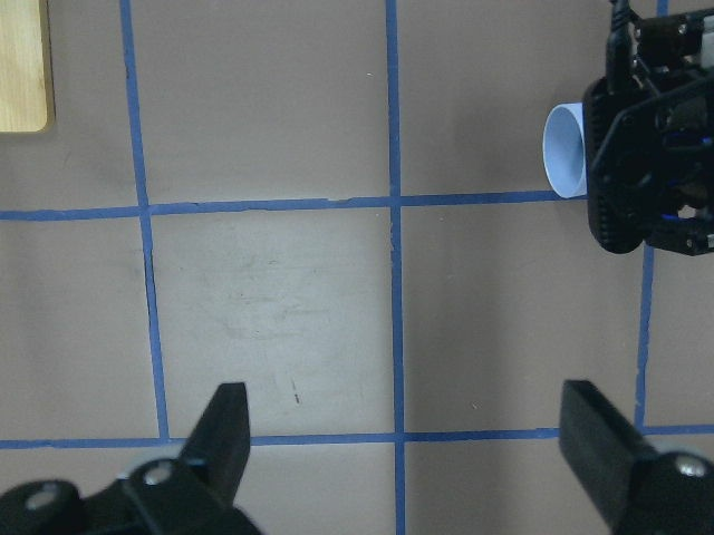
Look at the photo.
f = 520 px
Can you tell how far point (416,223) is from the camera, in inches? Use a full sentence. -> From where the picture was taken, point (416,223) is about 19.9 in away.
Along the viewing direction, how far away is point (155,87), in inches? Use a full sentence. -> The range from the camera to point (155,87) is 19.3 in.
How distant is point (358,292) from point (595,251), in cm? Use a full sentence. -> The 3D distance between point (595,251) and point (358,292) comes to 23.3 cm.
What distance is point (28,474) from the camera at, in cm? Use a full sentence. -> Point (28,474) sits 55.3 cm from the camera.
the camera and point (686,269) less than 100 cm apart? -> yes
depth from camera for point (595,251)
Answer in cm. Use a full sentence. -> Point (595,251) lies at roughly 50.5 cm from the camera.
